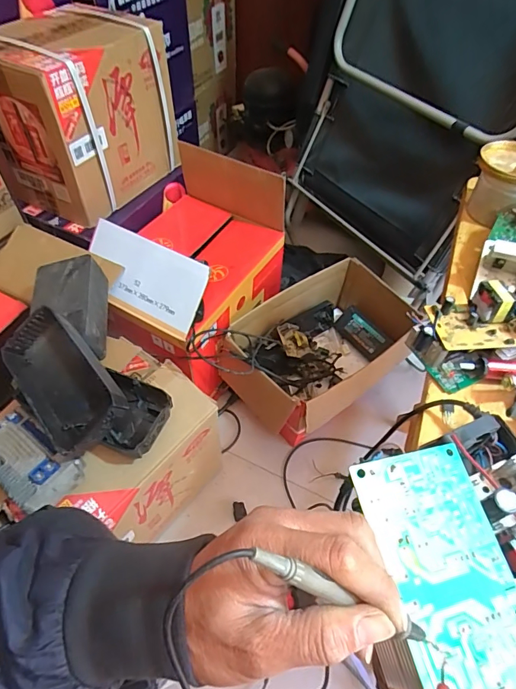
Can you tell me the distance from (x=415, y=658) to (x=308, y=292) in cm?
84.1

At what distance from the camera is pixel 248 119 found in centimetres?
136.9

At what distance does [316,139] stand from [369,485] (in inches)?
40.65

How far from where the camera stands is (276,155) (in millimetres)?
1298

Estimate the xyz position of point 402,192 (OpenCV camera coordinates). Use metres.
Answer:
(0.325, -0.341, 0.955)

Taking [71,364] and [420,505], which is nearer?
[420,505]

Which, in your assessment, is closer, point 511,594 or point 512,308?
point 511,594

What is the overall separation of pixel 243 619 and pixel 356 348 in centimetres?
91.8

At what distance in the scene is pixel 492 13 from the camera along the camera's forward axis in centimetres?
76.9

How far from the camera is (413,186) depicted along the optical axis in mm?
930

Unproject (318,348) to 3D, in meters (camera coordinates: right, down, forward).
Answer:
(0.153, 0.013, 1.062)

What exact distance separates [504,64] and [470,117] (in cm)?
8.9

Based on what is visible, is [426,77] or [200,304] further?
[426,77]

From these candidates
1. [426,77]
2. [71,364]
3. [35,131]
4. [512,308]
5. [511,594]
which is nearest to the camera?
[511,594]

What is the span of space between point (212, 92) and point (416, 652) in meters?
1.56

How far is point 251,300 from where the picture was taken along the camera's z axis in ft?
3.17

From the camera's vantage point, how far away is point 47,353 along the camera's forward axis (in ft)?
2.12

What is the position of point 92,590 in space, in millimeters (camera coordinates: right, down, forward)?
(-95, 142, 236)

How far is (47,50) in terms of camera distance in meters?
0.70

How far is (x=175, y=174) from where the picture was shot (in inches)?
39.77

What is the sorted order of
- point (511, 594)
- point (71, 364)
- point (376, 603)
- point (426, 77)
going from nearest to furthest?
1. point (376, 603)
2. point (511, 594)
3. point (71, 364)
4. point (426, 77)

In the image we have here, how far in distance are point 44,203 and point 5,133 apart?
140 millimetres

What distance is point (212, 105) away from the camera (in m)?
1.44
